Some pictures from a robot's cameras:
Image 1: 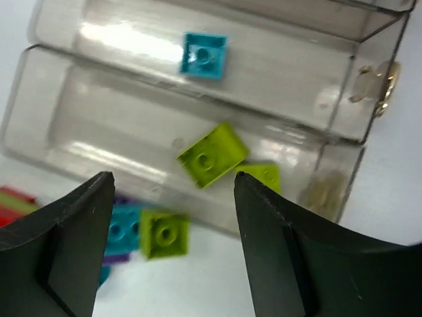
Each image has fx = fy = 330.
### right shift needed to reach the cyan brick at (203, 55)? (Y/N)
Y

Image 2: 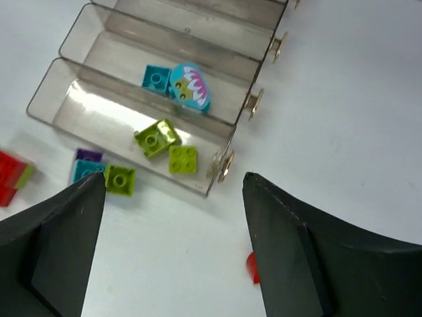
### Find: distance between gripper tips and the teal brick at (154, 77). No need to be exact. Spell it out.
twenty-eight centimetres

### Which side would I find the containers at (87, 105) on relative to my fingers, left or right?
left

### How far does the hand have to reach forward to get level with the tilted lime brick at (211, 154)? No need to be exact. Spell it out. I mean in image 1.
seven centimetres

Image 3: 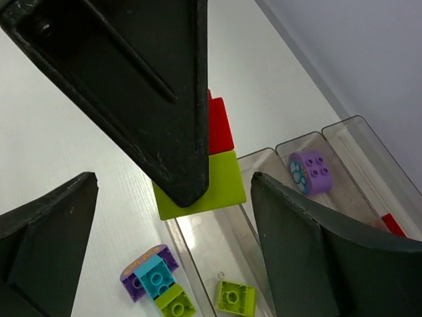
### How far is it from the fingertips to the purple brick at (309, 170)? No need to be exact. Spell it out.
thirty-four centimetres

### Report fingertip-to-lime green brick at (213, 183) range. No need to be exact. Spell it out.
four centimetres

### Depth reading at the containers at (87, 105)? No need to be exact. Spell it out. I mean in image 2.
forty-three centimetres

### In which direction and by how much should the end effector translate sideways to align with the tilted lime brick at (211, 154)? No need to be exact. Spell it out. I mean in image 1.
right by three centimetres

